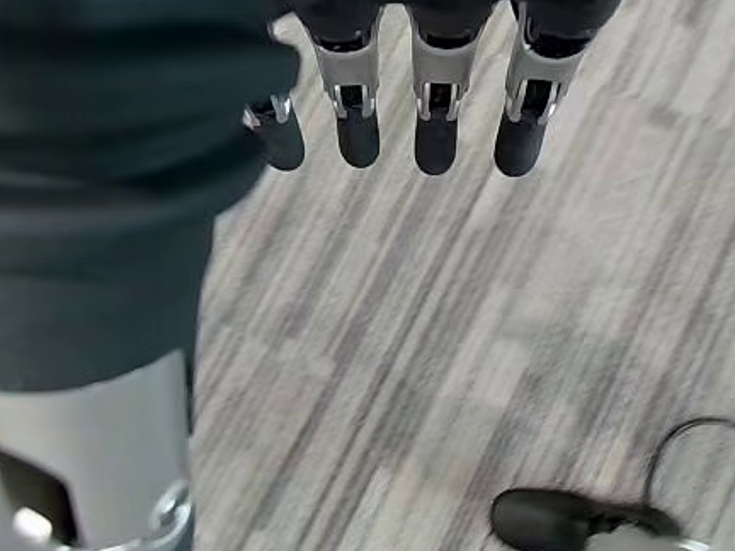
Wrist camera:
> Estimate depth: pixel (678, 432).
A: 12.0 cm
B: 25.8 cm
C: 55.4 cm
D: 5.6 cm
C: 55.4 cm
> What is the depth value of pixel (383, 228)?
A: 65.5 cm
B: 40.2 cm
A: 65.5 cm
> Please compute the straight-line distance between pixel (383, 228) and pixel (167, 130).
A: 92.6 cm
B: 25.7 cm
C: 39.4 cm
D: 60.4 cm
D: 60.4 cm
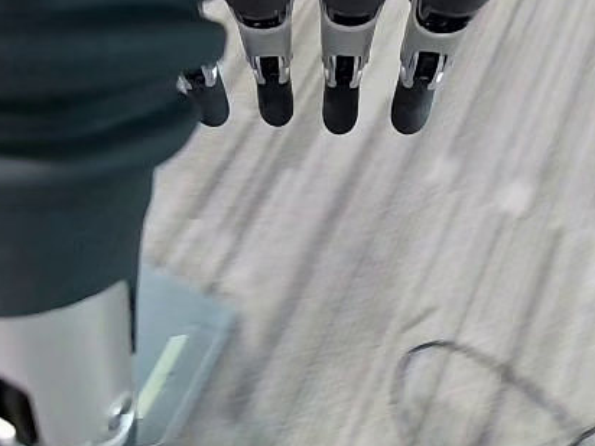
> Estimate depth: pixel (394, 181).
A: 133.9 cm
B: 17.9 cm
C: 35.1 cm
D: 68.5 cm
D: 68.5 cm
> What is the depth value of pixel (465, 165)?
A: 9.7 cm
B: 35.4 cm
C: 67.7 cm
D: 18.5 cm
C: 67.7 cm
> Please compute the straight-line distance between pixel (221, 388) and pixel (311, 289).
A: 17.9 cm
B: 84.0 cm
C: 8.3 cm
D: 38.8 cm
A: 17.9 cm
